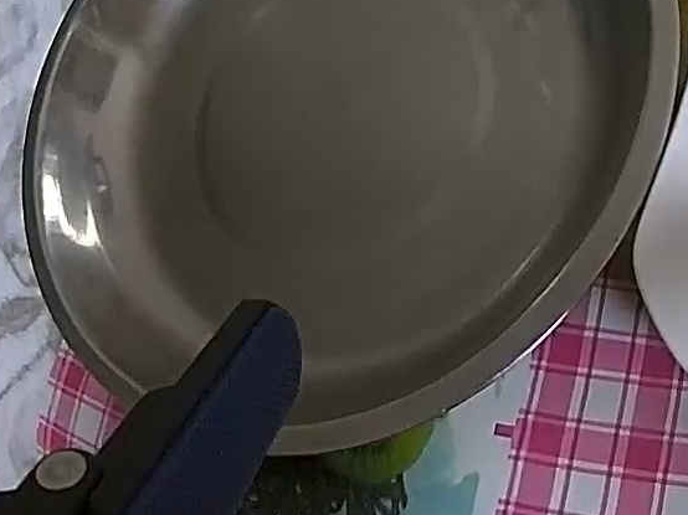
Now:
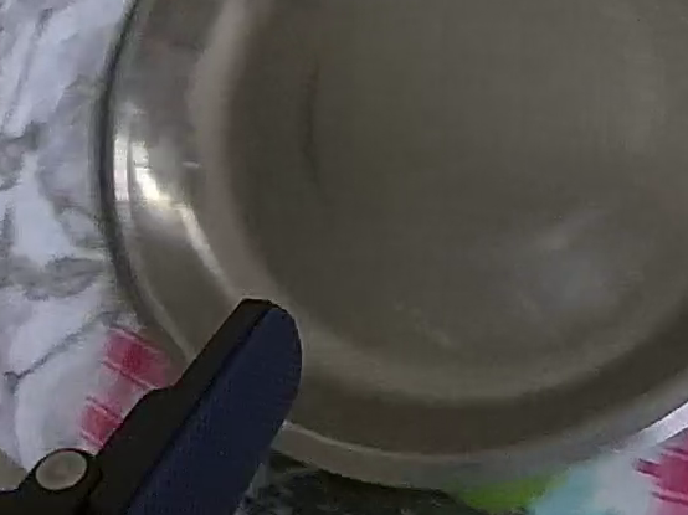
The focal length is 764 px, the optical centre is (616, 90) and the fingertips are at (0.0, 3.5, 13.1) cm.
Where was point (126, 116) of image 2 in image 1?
[45, 164]
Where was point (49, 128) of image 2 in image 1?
out of view
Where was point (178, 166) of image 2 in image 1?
[92, 206]
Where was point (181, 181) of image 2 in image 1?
[95, 219]
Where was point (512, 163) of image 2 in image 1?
[371, 166]
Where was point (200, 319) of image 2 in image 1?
[119, 336]
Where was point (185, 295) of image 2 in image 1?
[105, 318]
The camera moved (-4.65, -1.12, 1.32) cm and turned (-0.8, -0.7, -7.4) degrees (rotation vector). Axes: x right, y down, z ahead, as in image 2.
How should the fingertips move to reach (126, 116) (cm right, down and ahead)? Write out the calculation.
Match in image 1: (45, 164)
Lens distortion: too large to triangulate
Estimated depth ≈ 20.2 cm
Right of the camera ≈ -15.2 cm
Down from the camera ≈ 0.8 cm
From the fingertips = (right, down, depth) − fingertips = (-15.2, 0.8, 20.2) − (0.0, 3.5, 13.1) = (-15.2, -2.7, 7.1) cm
Would closing now pinch that exact spot? no
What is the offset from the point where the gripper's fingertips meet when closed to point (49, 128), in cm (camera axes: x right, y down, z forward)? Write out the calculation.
Match in image 1: out of view, so can't triangulate
Estimated depth ≈ 23.8 cm
Right of the camera ≈ -22.2 cm
Down from the camera ≈ 1.5 cm
From the fingertips = (right, down, depth) − fingertips = (-22.2, 1.5, 23.8) − (0.0, 3.5, 13.1) = (-22.2, -2.0, 10.7) cm
Would closing now pinch that exact spot? no
